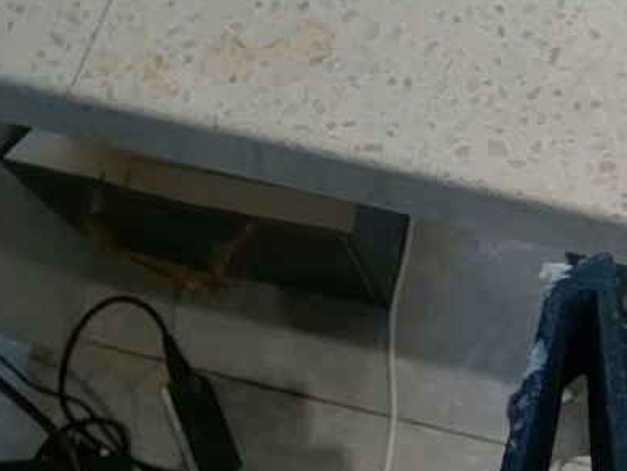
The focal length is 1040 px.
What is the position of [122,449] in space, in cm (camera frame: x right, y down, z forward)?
(-19.2, 22.6, 111.3)

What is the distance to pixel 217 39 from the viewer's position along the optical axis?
28.7cm

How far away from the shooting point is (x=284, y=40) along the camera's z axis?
28.3 centimetres

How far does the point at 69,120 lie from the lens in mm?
306

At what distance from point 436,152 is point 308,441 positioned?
2.791 ft

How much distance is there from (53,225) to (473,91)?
0.93 meters

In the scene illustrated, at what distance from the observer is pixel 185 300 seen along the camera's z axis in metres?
1.16

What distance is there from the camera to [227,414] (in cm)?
111.0

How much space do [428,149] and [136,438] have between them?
91.3cm

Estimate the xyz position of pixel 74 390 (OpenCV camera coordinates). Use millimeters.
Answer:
(-247, 169, 1156)

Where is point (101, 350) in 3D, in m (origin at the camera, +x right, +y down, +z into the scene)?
(-0.219, 0.127, 1.162)

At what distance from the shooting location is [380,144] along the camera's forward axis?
0.885ft

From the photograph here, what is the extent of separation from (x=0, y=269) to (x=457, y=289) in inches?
18.11

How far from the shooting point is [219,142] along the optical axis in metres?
0.28

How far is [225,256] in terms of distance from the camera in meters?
1.09

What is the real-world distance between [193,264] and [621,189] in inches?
36.04

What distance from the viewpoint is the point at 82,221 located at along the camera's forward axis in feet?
3.69

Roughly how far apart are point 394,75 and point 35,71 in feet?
0.31
